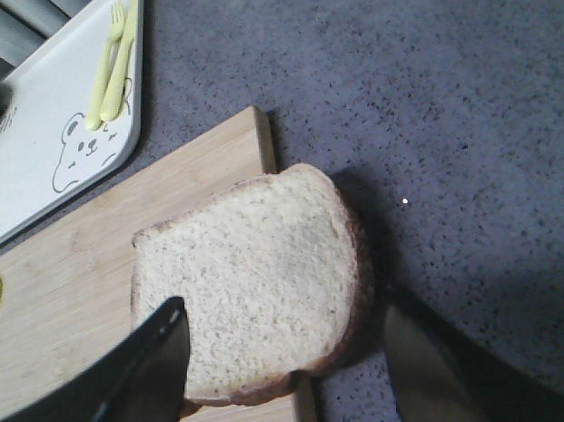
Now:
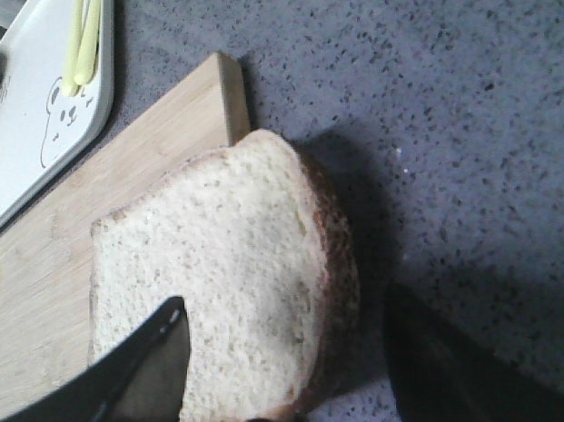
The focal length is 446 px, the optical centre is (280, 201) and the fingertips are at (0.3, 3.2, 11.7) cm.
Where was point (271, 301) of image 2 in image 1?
[309, 285]
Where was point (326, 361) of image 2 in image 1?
[355, 324]
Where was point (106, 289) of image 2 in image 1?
[149, 287]
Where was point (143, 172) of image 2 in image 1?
[179, 195]
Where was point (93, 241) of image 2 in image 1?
[133, 249]
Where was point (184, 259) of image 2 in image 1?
[231, 258]
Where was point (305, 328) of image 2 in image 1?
[338, 302]
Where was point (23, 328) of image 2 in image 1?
[33, 334]
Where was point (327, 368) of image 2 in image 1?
[355, 329]
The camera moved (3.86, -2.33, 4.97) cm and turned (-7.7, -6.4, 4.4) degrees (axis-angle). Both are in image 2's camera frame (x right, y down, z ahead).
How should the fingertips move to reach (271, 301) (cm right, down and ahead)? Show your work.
In image 1: (309, 285)
Lens distortion: small
Corrected for the turn = (309, 285) rotated by (7.7, 6.4, -4.4) degrees = (363, 220)
Disparity in x = 363 - 271 = 92 px
Pixels from centre = 363 - 280 = 83 px
Depth = (focal length * move right - pixels from centre * move ahead) / disparity = (446 * 3.86 - 83 * 4.97) / 92 = (1721.56 - 412.51) / 92 = 1309.05 / 92 = 14.2 cm
Right of the camera = (x - centre x) * depth / focal length = (271 - 280) * 14.2 / 446 = -0.3 cm
Down from the camera = (y - centre y) * depth / focal length = (301 - 201) * 14.2 / 446 = 3.2 cm
Offset = (right, down, depth) - fingertips = (-0.3, 3.2, 14.2) - (0.3, 3.2, 11.7) = (-0.6, 0.0, 2.5) cm
Between the fingers? no
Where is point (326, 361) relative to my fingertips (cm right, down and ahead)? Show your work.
In image 1: (355, 324)
Lens distortion: small
Corrected for the turn = (355, 324) rotated by (7.7, 6.4, -4.4) degrees = (412, 256)
Disparity in y = 256 - 361 = -105 px
Pixels from centre = 256 - 201 = 55 px
Depth = (focal length * move down - pixels from centre * move ahead) / disparity = (446 * (-2.33) - 55 * 4.97) / (-105) = (-1039.18 - 273.35) / (-105) = -1312.53 / (-105) = 12.5 cm
Right of the camera = (x - centre x) * depth / focal length = (326 - 280) * 12.5 / 446 = 1.3 cm
Down from the camera = (y - centre y) * depth / focal length = (361 - 201) * 12.5 / 446 = 4.5 cm
Offset = (right, down, depth) - fingertips = (1.3, 4.5, 12.5) - (0.3, 3.2, 11.7) = (1.0, 1.3, 0.8) cm
Between the fingers? maybe
